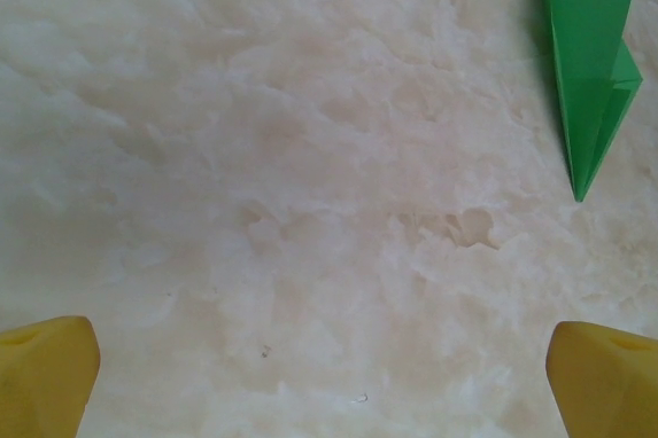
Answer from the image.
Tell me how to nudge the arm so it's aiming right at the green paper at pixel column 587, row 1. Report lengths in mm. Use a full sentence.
Aiming the tool tip at the green paper without moving forward requires 214 mm right and 42 mm up.
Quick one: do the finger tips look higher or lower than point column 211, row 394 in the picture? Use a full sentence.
The finger tips are higher in the picture.
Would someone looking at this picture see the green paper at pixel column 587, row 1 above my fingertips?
Yes.
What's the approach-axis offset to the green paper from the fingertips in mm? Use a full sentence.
The along-axis distance from the fingertips to the green paper works out to 320 mm.
